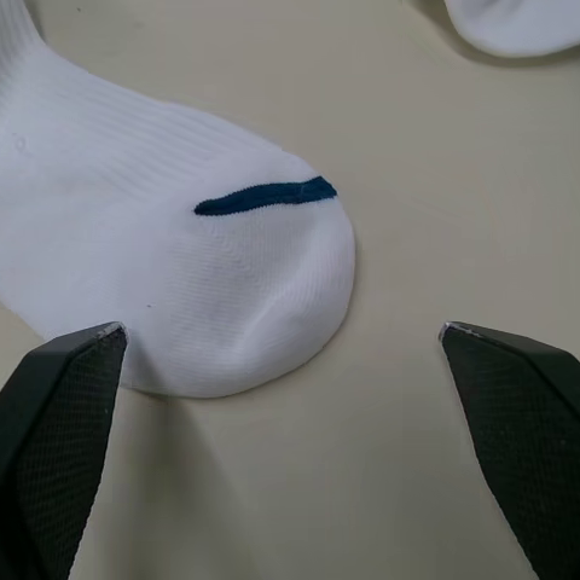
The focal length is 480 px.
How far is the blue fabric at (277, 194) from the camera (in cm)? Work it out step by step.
True size ≈ 4.0 cm
Opposite edges: (196, 206), (331, 187)
Size in the image = √((331 − 196)² + (206 − 187)²) = 136 px
Depth = focal length × true size / size in the image = 480 × 4.0 / 136 = 14.1 cm
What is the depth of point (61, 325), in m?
0.121
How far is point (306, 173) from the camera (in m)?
0.141
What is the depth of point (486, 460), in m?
0.084
